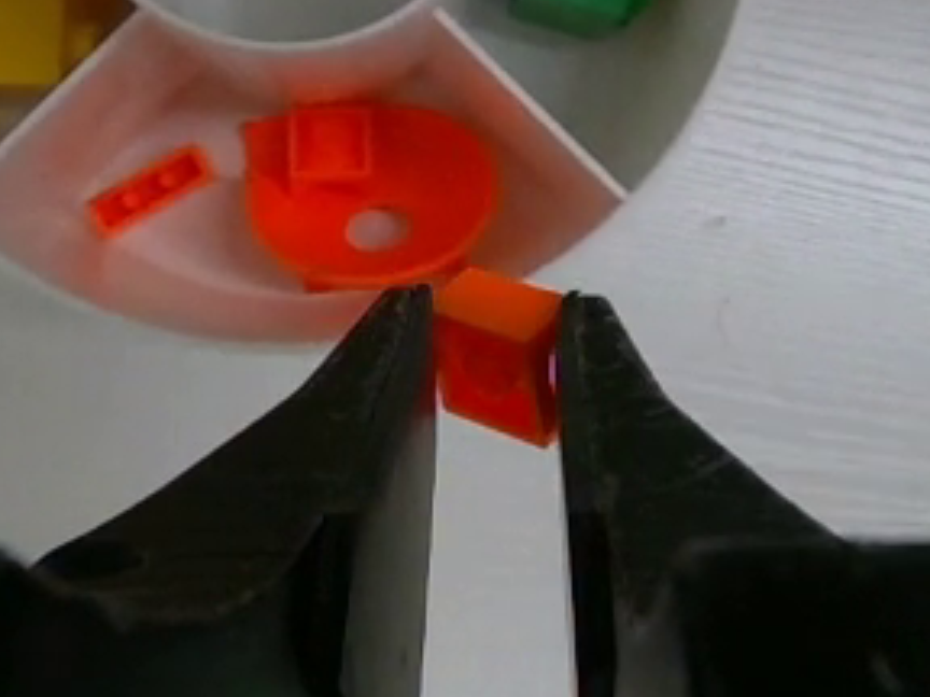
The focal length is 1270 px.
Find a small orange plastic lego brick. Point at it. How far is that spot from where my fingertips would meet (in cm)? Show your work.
Where the fingertips would meet: at (495, 317), depth ≈ 14.9 cm
Small orange plastic lego brick: at (495, 324), depth ≈ 14.4 cm
Forward = object depth - fingertip depth = 14.4 - 14.9 = -0.5 cm
Right of the fingertips ≈ 0.0 cm
Down from the fingertips ≈ 0.0 cm
Total distance = √(forward² + right² + down²) = √((-0.5)² + 0.0² + 0.0²) = 0.5 cm
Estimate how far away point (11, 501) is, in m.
0.273
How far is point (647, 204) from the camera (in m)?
0.295
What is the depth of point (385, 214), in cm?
24.7
